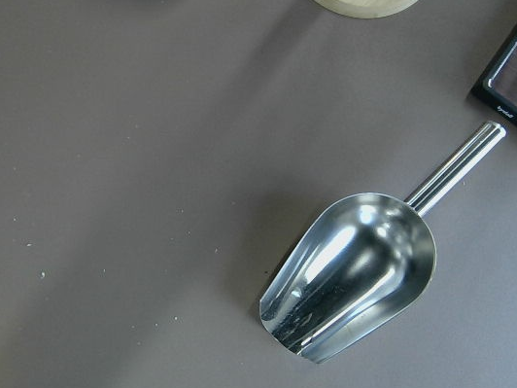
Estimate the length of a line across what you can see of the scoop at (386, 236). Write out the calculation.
Physical size ≈ 23.9 cm
Endpoints: (281, 343), (499, 124)
Apparent size = √((499 − 281)² + (343 − 124)²) = 309 px
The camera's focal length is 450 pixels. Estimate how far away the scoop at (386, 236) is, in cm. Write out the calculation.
Distance from the camera = focal length × physical size / apparent size = 450 × 23.9 / 309 = 34.8 cm
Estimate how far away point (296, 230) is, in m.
0.382
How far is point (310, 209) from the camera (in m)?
0.384
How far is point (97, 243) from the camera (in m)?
0.370
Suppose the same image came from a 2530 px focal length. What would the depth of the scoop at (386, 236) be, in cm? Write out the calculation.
Distance from the camera = focal length × physical size / apparent size = 2530 × 23.9 / 309 = 195.7 cm
